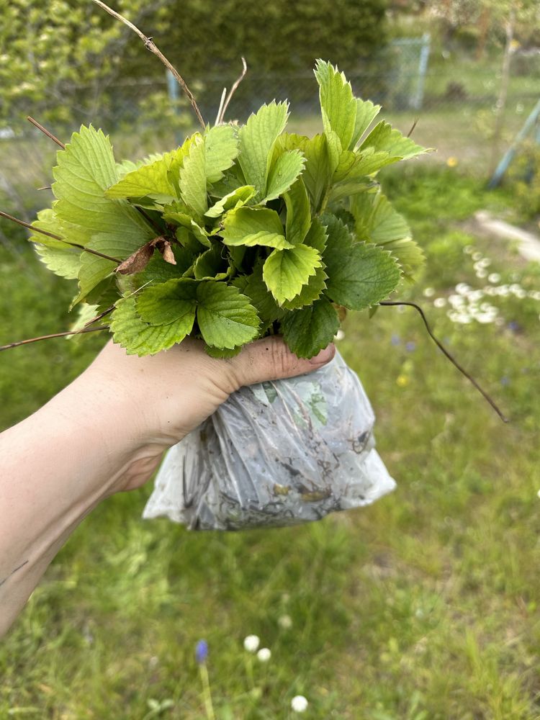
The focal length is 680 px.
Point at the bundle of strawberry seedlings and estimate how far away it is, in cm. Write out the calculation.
Position in the image: (243, 287)
Edges: (214, 125), (289, 521)
Span in the image = √((289 - 214)² + (521 - 125)²) = 403 px
Physical span ≈ 26.1 cm
Depth = focal length · physical span / span in the image = 680 · 26.1 / 403 = 44.0 cm
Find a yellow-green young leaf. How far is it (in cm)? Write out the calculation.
Position in the image: (90, 190)
Edges: (71, 137), (133, 249)
Span in the image = √((133 - 71)² + (249 - 137)²) = 128 px
Physical span ≈ 8.0 cm
Depth = focal length · physical span / span in the image = 680 · 8.0 / 128 = 42.5 cm
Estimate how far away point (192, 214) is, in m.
0.424
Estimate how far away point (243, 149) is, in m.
0.439
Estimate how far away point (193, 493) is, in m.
0.582
